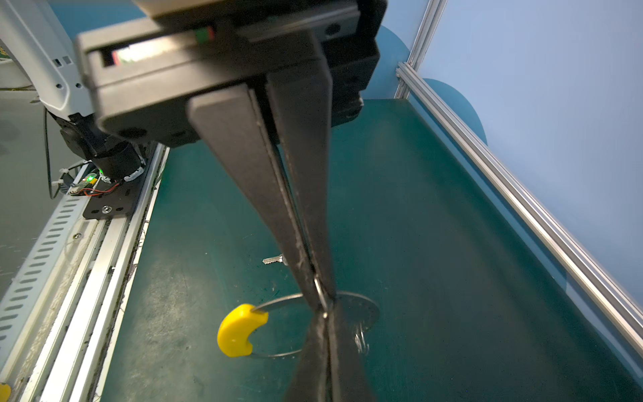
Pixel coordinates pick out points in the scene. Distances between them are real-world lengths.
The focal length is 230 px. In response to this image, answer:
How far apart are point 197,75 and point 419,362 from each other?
398mm

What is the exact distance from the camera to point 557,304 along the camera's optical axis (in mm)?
391

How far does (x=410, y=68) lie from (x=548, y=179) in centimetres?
47.2

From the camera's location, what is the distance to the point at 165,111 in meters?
0.07

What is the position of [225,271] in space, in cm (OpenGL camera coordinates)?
(-15.3, -12.9, -35.4)

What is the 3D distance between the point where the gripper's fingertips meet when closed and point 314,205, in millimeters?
49

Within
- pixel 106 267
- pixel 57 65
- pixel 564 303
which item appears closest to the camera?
pixel 57 65

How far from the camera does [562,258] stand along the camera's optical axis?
38.9 centimetres

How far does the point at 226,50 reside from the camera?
0.209 feet

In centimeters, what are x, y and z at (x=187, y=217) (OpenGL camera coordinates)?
(-24.3, -5.7, -40.2)

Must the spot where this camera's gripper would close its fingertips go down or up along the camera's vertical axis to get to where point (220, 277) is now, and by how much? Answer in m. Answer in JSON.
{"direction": "down", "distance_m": 0.085}

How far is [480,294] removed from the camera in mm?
385

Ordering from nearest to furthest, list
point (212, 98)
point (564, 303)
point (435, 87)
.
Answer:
1. point (212, 98)
2. point (564, 303)
3. point (435, 87)

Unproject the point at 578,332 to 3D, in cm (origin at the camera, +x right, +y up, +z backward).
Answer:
(41.6, -22.8, -36.7)

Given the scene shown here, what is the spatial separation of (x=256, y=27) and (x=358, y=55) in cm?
3.7

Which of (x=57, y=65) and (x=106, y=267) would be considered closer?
(x=57, y=65)

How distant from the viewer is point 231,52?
0.06 metres

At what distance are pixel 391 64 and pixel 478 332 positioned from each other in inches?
27.86

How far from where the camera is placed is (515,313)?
1.220 feet

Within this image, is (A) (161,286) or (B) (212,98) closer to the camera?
(B) (212,98)

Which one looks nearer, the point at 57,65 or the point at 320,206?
the point at 320,206

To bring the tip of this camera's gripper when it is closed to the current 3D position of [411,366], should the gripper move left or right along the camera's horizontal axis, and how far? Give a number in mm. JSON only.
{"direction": "right", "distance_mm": 122}

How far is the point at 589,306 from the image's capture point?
1.291 ft

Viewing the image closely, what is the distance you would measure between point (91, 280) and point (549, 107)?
82.1 cm

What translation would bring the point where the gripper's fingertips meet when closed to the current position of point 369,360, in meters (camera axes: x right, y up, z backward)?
(0.064, -0.175, -0.211)

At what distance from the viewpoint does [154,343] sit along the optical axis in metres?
0.29

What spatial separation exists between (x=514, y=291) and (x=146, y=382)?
56.1 cm
